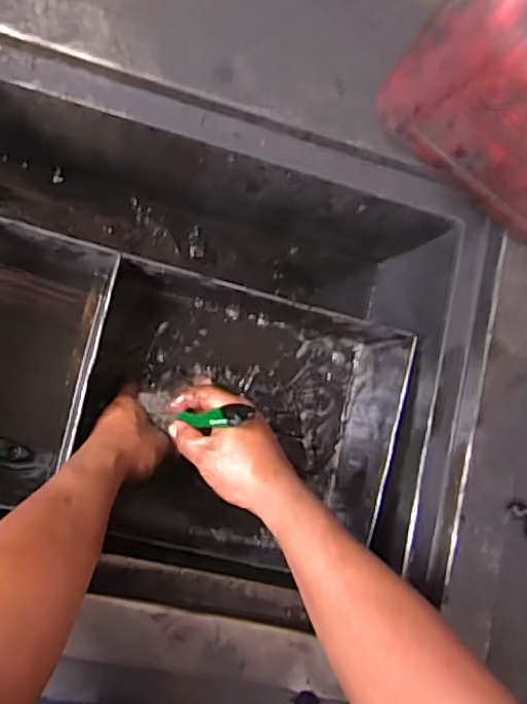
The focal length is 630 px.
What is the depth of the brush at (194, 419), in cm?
60.4
